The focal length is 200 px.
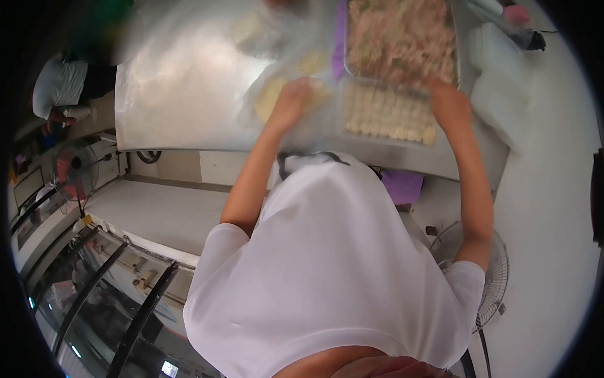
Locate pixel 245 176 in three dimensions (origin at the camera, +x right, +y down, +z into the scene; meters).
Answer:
(-0.109, -0.025, 0.363)

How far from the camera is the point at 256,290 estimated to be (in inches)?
7.27

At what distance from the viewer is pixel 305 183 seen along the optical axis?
14.37 inches

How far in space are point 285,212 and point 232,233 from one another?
117 mm

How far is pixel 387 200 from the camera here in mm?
289

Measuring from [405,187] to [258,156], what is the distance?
1.01 meters

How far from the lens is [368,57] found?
355 mm

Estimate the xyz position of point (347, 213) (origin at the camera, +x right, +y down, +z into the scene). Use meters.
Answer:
(0.064, 0.034, 0.268)

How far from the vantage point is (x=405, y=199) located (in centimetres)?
114.6

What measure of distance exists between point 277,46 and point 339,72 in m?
0.18

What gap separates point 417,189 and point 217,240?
1.14 m

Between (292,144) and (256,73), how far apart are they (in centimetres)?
23.7

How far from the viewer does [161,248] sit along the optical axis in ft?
3.08

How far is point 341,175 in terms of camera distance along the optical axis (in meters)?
0.36

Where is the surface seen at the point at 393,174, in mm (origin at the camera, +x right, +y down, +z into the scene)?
(527, -90, 1045)

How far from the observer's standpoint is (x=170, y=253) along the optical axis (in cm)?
91.3

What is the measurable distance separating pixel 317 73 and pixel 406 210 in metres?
1.42

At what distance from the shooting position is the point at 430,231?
933 mm
